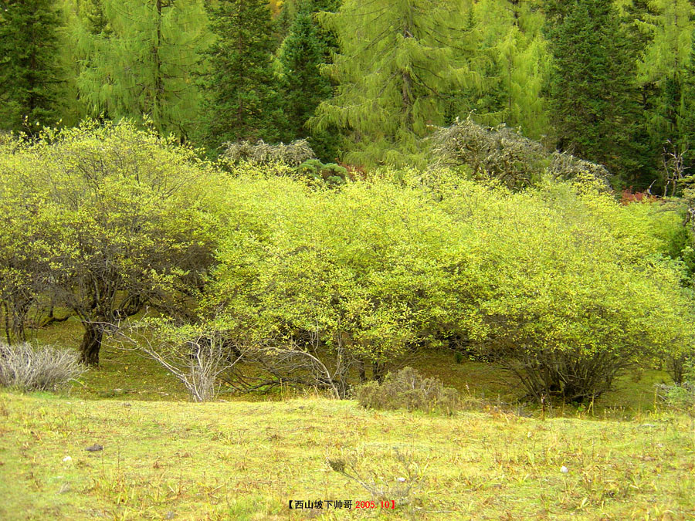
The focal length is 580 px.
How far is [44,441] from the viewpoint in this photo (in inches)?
236

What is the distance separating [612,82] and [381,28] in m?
14.8

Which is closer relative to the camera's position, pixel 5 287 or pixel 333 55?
pixel 5 287

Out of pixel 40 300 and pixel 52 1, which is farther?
pixel 52 1

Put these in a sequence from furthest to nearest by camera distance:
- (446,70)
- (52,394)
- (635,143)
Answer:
(635,143)
(446,70)
(52,394)

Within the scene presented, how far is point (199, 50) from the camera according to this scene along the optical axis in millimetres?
29688

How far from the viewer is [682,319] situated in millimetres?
10969

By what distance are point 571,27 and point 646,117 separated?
7.68 metres

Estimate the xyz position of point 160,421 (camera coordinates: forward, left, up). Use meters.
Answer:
(7.15, 2.29, -1.98)

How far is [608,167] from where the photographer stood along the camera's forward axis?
1307 inches

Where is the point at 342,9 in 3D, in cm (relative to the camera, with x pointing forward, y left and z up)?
(2841, 24, 1220)

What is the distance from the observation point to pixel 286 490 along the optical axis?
16.2 ft

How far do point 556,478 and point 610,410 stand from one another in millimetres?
6147

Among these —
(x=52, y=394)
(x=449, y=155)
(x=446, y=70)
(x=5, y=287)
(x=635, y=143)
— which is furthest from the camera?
(x=635, y=143)

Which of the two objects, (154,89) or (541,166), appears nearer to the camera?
(541,166)

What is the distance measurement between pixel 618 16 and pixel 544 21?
7.72 meters

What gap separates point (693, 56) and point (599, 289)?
1158 inches

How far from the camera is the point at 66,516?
4.28 meters

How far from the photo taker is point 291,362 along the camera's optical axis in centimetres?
1259

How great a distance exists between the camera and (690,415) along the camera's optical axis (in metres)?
7.12

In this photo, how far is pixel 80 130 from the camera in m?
14.7

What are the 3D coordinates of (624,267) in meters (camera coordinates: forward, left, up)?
(11.59, -5.49, -0.14)

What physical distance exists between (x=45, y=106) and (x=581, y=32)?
28798 mm
